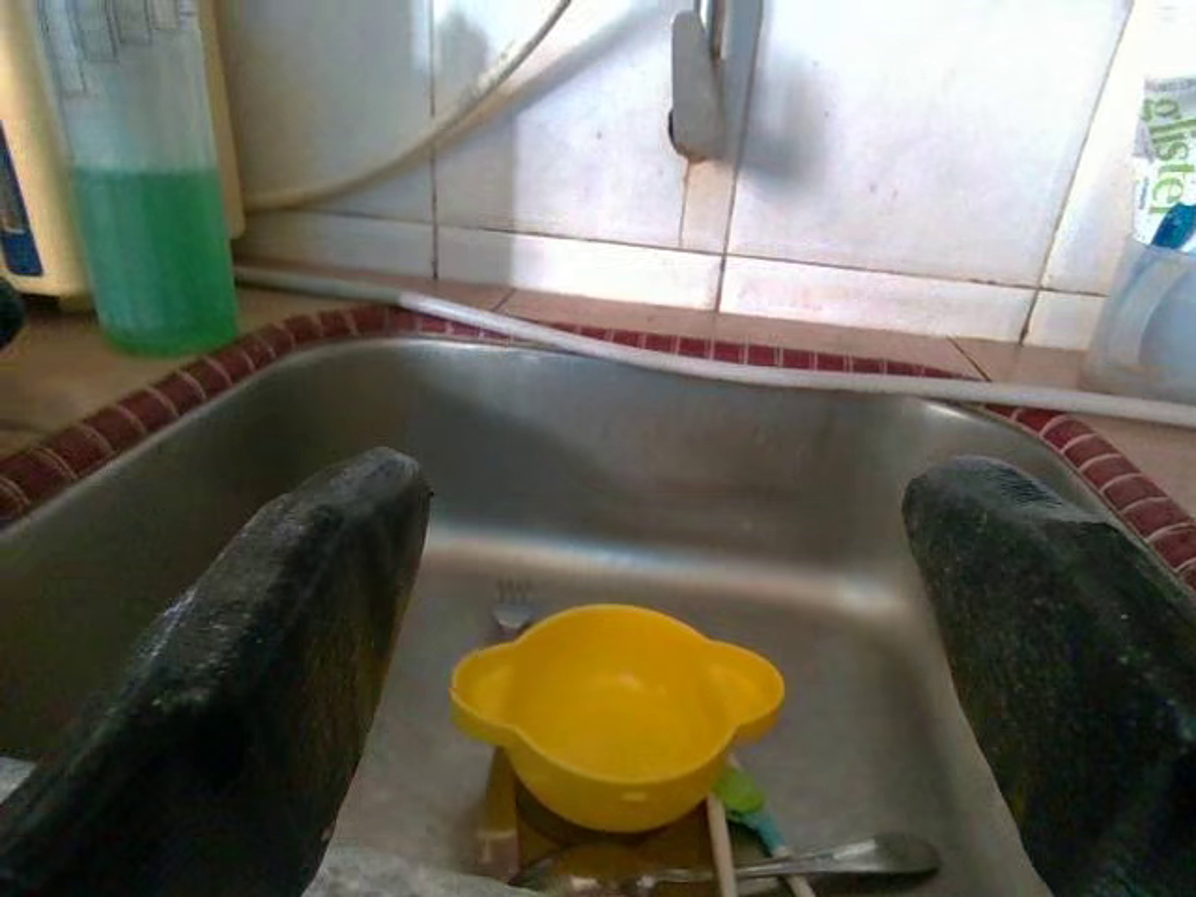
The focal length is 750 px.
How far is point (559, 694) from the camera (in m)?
0.350
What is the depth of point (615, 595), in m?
0.444
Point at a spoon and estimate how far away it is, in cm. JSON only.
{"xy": [600, 868], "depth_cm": 30.2}
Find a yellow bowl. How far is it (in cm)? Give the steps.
Location: (617, 709)
Edges: (538, 624), (713, 785)
Size in pixels = sqrt((713 - 538)^2 + (785 - 624)^2) = 238 px
True size: about 10.4 cm
Distance from the camera = focal length * true size / size in pixels = 750 * 10.4 / 238 = 32.8 cm
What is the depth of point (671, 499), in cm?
44.8
